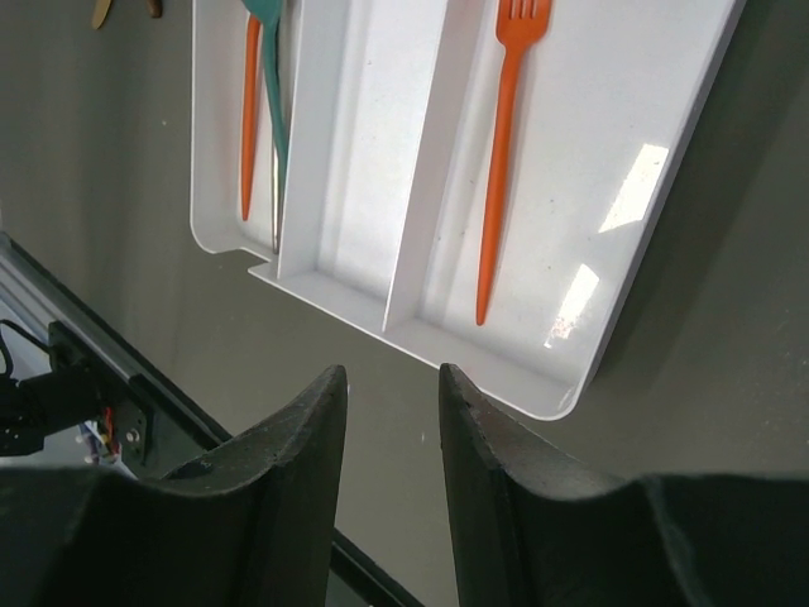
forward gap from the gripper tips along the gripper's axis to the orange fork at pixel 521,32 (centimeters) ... 14.6
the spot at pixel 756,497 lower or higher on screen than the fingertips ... lower
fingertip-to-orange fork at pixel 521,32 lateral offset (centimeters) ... right 5.5
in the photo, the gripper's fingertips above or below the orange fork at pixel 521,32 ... below
